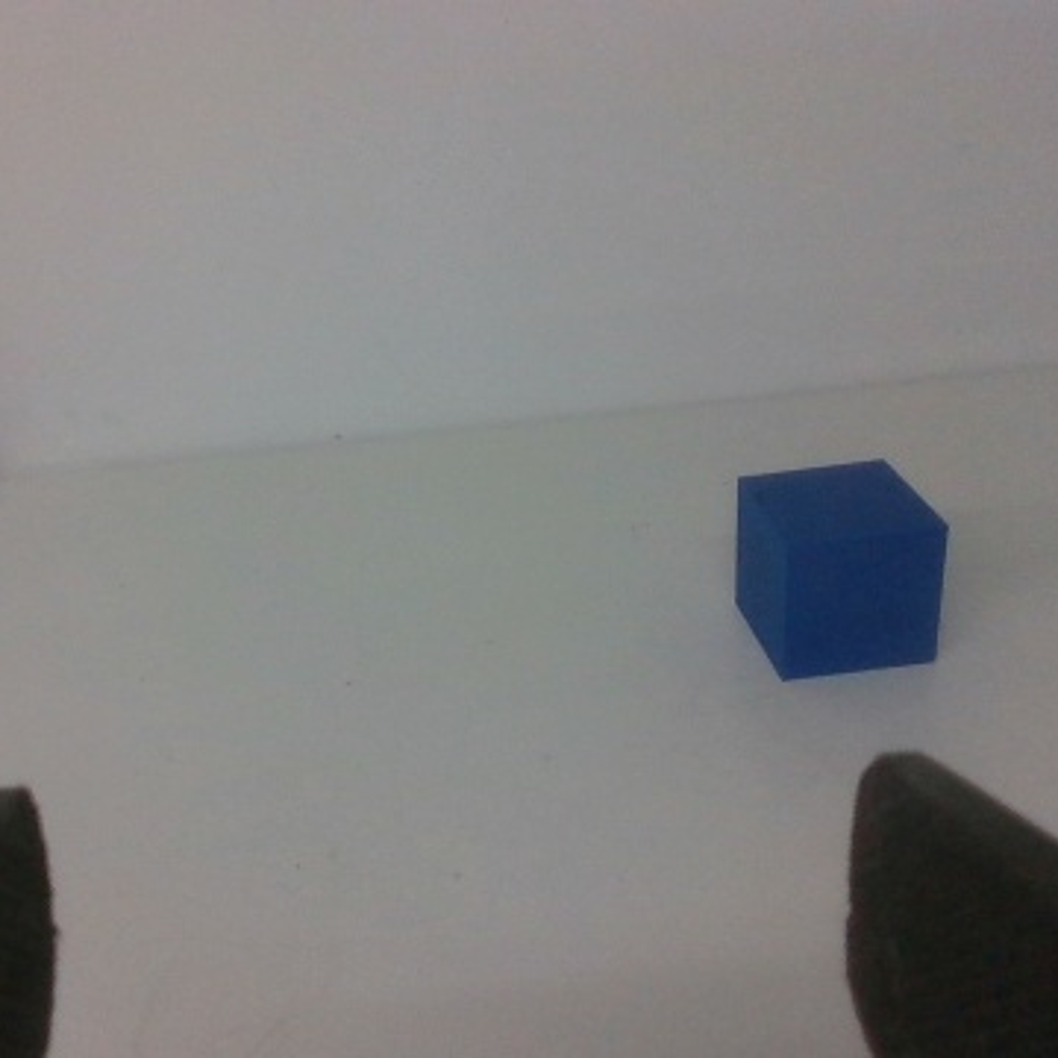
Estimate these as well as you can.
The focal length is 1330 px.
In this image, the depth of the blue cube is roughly 0.423 m.
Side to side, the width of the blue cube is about 0.067 m.
